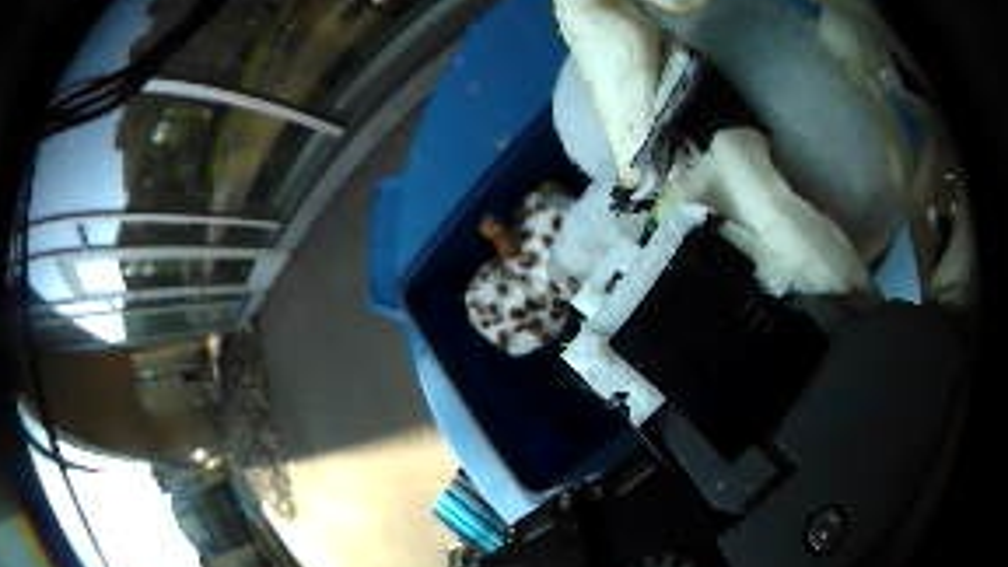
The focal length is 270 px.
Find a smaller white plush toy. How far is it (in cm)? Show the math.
Position in the image: (516, 299)
Edge pixels: (521, 201), (521, 355)
Size in the image = 355 - 201 = 154 px
Physical size ≈ 12.3 cm
Distance = focal length · physical size / size in the image = 270 · 12.3 / 154 = 21.6 cm
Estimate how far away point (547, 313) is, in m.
0.208
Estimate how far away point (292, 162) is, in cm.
152.5
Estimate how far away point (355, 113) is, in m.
1.283
